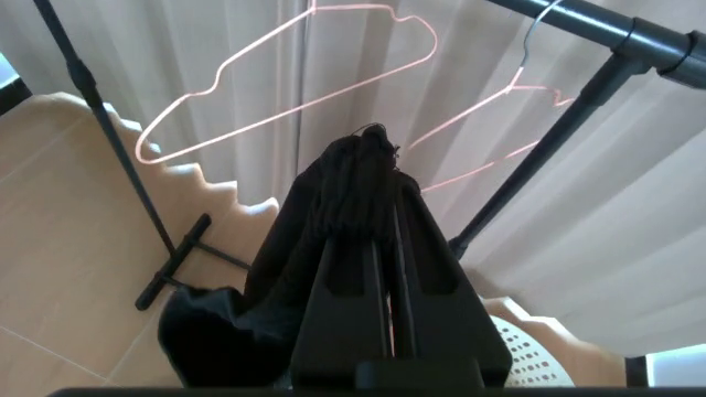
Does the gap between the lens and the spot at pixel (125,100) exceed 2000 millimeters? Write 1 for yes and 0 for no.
0
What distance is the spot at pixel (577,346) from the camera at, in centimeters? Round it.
Estimated at 139 centimeters.
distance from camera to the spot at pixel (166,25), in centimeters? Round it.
The depth is 97 centimeters.
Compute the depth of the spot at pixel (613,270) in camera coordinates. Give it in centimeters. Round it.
Close to 105 centimeters.
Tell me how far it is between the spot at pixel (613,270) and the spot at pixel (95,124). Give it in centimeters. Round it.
Roughly 206 centimeters in a straight line.
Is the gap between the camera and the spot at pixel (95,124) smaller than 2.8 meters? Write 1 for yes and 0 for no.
1
